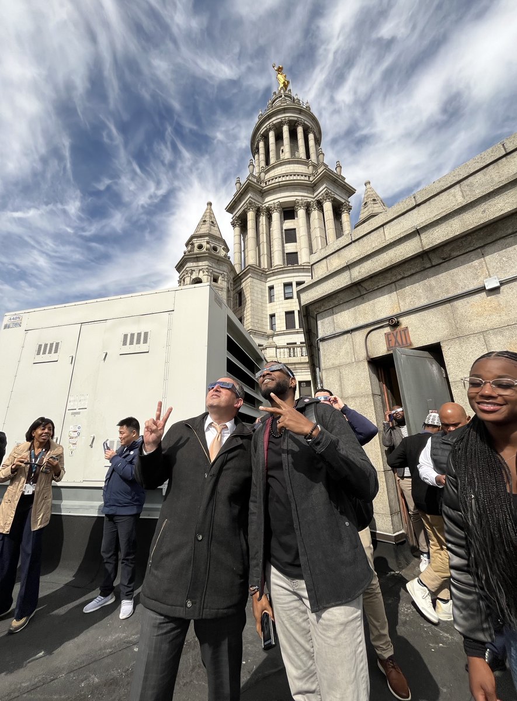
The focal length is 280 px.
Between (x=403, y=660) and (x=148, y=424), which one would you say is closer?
(x=148, y=424)

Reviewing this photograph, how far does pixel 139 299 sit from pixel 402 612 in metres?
8.14

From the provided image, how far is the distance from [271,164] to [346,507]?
46.2m

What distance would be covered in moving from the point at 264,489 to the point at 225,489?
300mm

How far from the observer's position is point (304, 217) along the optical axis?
34562 mm

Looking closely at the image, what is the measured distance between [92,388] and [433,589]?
24.8 feet

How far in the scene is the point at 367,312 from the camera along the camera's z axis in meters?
5.62

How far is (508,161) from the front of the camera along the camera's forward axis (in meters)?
4.19

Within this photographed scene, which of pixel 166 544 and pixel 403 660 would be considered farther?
pixel 403 660

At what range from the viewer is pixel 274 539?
1988mm

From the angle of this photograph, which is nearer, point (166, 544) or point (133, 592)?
point (166, 544)

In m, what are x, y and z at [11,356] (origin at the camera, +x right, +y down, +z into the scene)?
(-6.97, 0.17, 8.02)

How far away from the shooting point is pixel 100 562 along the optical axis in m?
5.34

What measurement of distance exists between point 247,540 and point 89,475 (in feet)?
19.0

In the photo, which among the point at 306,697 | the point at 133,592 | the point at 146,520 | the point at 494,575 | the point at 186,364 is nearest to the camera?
the point at 494,575

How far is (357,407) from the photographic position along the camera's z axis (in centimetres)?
536

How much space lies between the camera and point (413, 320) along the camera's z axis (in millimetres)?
4980

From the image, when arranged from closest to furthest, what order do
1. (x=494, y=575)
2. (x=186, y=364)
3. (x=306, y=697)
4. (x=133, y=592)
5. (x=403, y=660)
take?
(x=494, y=575), (x=306, y=697), (x=403, y=660), (x=133, y=592), (x=186, y=364)

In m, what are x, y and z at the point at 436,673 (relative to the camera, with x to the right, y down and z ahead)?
(1.60, 2.91, 2.56)

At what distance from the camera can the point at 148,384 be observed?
698 centimetres

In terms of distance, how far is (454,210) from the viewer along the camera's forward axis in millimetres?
4480

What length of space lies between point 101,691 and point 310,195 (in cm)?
4169

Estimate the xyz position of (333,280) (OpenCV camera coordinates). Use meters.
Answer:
(1.64, -1.52, 6.19)
